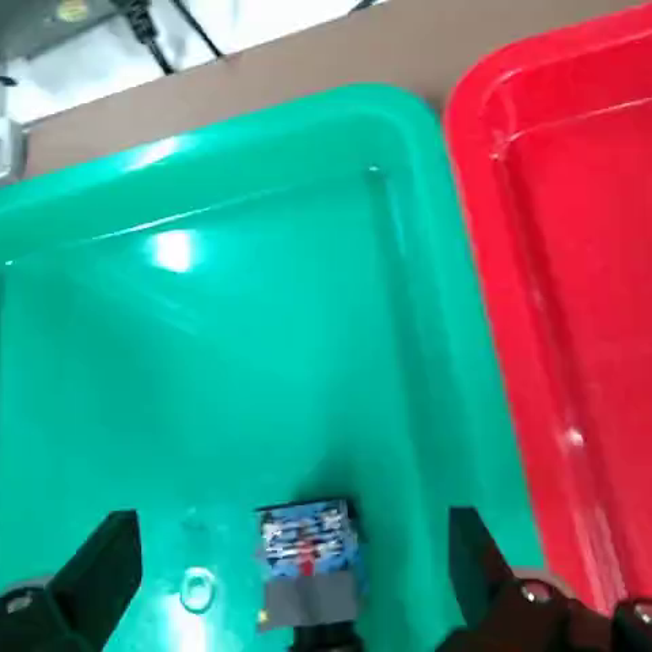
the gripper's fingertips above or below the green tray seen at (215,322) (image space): Below.
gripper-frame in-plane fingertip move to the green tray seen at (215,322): 2 inches to the left and 2 inches up.
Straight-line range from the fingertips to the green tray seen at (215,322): 4 inches.
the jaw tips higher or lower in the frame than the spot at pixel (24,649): Higher.
